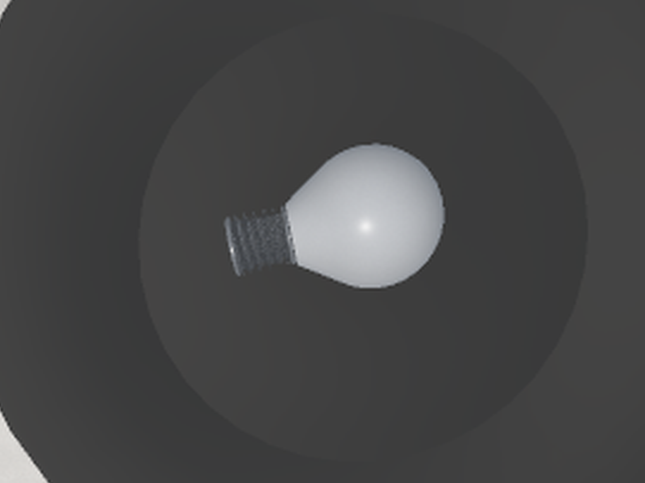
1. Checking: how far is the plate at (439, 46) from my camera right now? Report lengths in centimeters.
approx. 22.7 cm
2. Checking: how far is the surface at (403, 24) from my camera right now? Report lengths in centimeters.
approx. 22.6 cm
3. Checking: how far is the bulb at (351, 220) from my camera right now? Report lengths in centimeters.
approx. 19.3 cm
